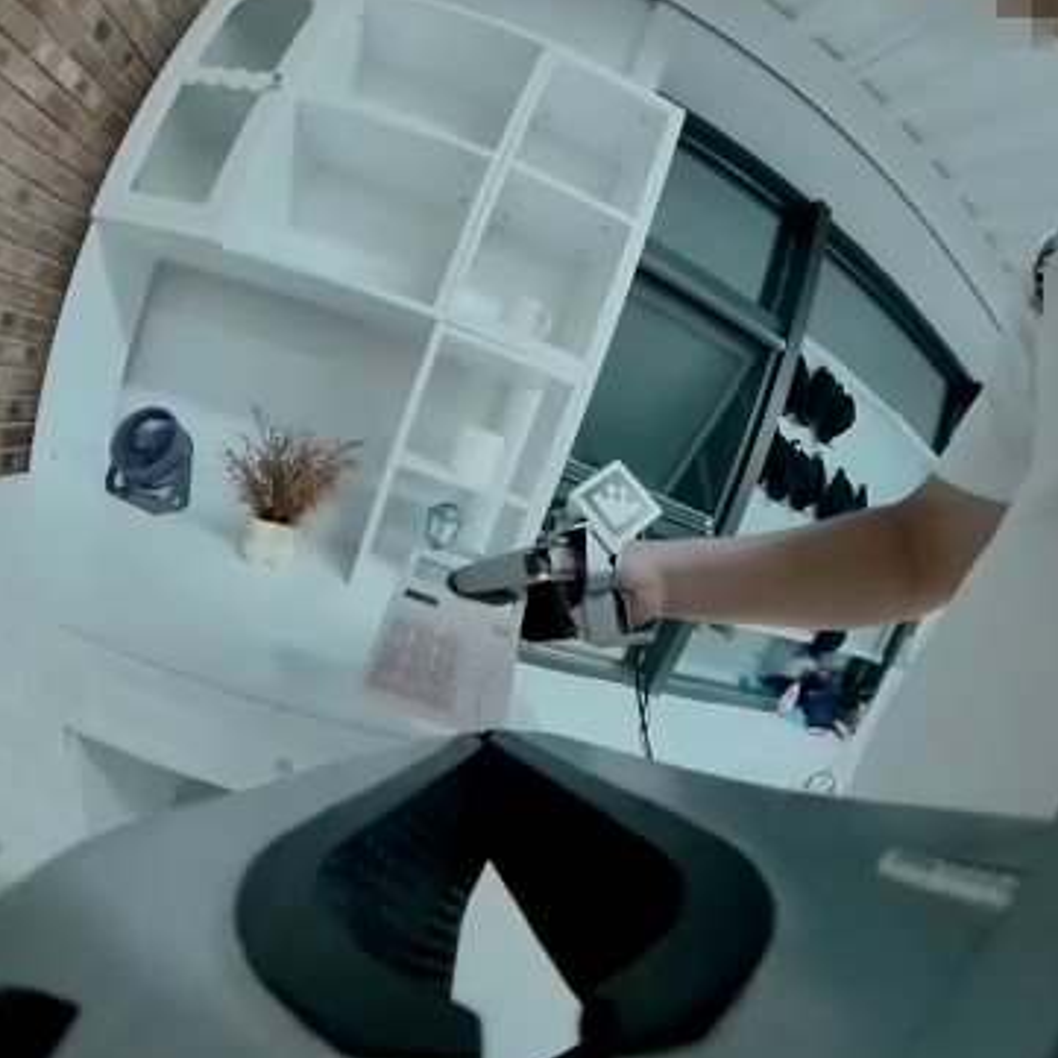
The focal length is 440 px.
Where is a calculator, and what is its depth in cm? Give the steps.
Position in the image: (441, 655)
Edge pixels: (384, 617), (514, 661)
Size in the image = sqrt((514 - 384)^2 + (661 - 617)^2) = 137 px
Physical size ≈ 11.8 cm
Distance = focal length * physical size / size in the image = 440 * 11.8 / 137 = 37.9 cm
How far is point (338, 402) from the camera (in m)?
0.988
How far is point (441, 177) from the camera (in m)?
0.778
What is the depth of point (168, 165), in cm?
64.4
